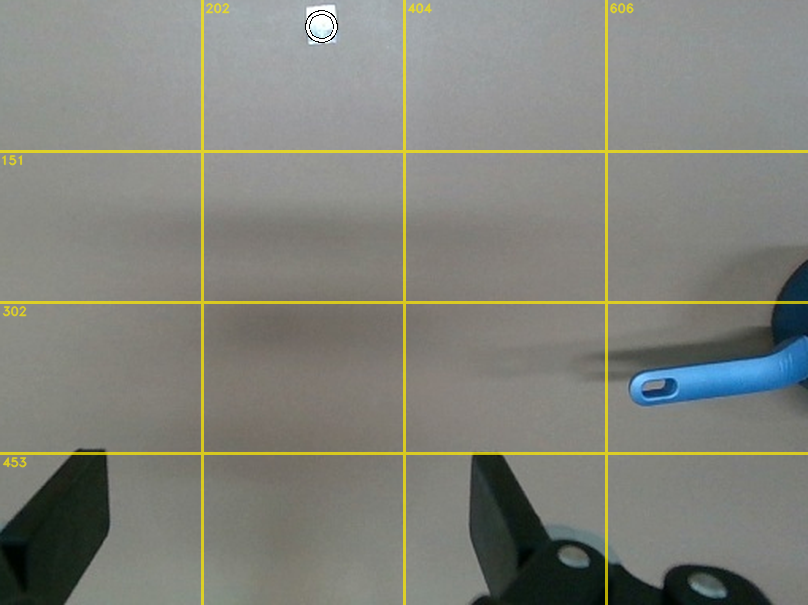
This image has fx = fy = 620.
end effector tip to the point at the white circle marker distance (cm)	42.9
